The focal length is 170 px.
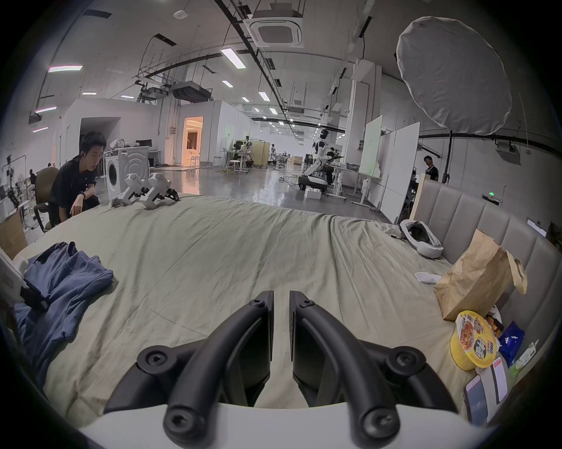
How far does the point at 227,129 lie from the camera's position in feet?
19.923

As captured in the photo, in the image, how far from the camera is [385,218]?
2.818m

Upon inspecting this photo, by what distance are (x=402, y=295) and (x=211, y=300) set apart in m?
0.483

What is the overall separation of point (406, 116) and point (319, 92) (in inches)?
148.51

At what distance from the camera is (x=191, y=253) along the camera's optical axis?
16.70 inches

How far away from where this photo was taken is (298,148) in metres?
6.372

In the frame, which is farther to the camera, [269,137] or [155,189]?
[269,137]

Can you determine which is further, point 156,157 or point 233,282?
point 156,157

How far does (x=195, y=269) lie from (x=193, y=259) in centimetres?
4.7

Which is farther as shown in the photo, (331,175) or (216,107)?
(216,107)

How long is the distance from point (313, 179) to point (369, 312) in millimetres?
3709

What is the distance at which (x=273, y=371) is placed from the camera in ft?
0.618

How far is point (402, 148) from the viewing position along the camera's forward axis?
2.197 metres

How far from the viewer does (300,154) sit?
6406 mm

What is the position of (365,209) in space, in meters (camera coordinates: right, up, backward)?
(1.781, 0.325, -3.244)

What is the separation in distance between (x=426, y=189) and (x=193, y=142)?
779.4cm

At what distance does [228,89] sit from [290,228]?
7.691m

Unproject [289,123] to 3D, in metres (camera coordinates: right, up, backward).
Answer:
(0.339, 4.172, -6.056)

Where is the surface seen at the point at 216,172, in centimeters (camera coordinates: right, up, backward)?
(-224.7, 184.6, -534.2)

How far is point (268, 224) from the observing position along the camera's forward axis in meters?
0.679

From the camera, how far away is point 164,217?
60.4cm

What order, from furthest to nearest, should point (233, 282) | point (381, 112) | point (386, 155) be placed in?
1. point (381, 112)
2. point (386, 155)
3. point (233, 282)

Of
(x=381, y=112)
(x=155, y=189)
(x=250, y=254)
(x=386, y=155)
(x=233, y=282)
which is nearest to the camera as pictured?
(x=233, y=282)
